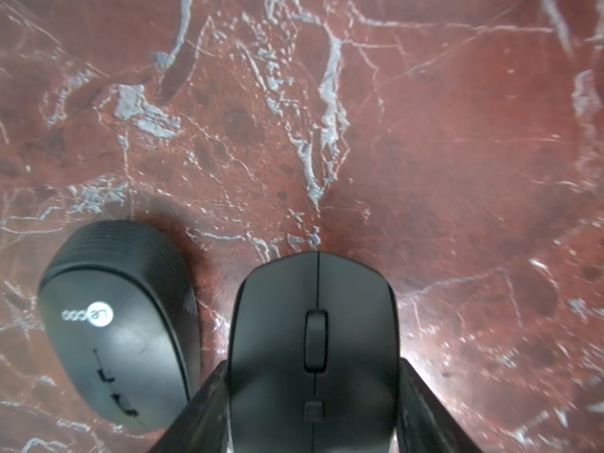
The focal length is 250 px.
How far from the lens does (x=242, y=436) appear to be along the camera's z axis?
0.272 ft

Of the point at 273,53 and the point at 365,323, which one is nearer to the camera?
the point at 365,323

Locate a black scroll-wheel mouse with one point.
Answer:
[315, 314]

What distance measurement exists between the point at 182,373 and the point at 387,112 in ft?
0.464

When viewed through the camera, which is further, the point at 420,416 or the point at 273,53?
the point at 273,53

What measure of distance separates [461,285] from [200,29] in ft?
0.524

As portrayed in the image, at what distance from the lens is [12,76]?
4.79 inches

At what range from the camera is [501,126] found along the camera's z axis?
0.106 metres

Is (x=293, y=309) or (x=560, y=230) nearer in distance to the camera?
(x=293, y=309)

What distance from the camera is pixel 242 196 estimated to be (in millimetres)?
121

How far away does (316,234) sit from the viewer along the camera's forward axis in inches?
4.76

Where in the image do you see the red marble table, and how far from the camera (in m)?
[459,157], 0.109 m

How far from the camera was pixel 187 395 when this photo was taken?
0.393 feet

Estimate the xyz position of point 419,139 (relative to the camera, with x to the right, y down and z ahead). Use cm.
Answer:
(5.2, -3.6, 11.0)

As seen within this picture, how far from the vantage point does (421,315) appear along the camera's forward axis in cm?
12.3

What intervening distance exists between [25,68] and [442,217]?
20.1cm

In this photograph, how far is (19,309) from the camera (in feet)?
0.466

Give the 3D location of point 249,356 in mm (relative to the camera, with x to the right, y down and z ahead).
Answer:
(-17, 41, 85)

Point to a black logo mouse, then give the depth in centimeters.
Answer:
(119,326), 10.3 centimeters

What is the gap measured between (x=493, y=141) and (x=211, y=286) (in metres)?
0.145
